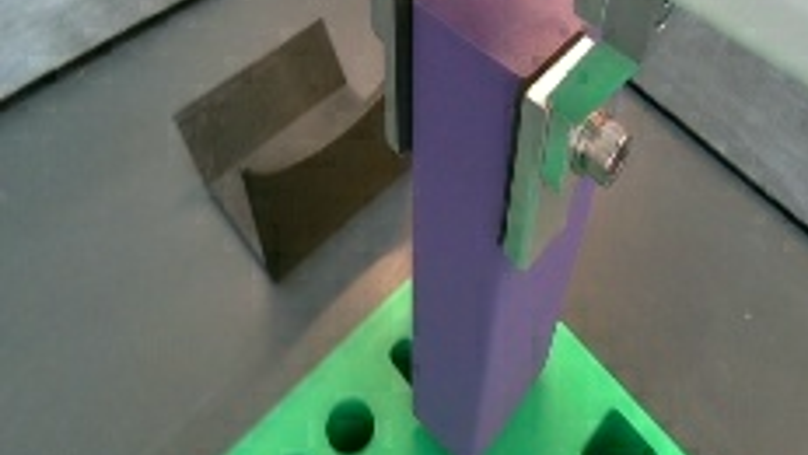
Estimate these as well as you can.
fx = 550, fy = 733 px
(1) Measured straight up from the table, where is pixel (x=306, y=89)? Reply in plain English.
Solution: Its height is 0.6 in.
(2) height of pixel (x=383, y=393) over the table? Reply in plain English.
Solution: It's 1.9 in up.
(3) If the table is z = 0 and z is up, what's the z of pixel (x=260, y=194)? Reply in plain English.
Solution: Its height is 2.2 in.
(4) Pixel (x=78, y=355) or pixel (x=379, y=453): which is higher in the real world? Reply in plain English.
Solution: Pixel (x=379, y=453) is higher.
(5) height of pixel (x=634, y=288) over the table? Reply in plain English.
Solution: Its height is 0.0 in.
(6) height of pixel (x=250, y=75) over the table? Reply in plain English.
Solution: It's 1.4 in up.
